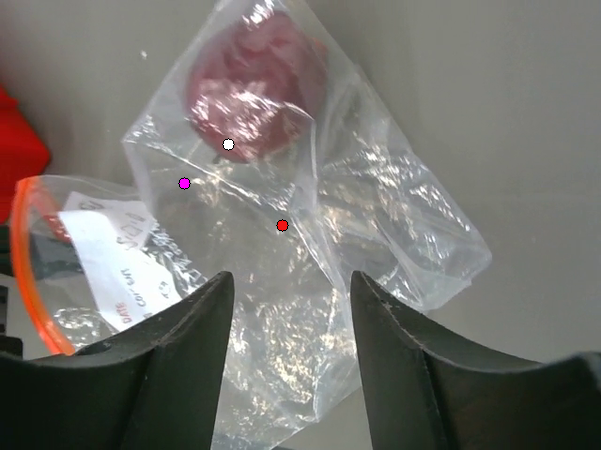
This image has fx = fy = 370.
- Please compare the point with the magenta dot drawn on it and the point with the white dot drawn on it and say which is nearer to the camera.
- the point with the white dot drawn on it
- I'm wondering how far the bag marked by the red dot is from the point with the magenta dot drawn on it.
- about 8.7 centimetres
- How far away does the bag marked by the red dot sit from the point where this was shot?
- about 26.0 centimetres
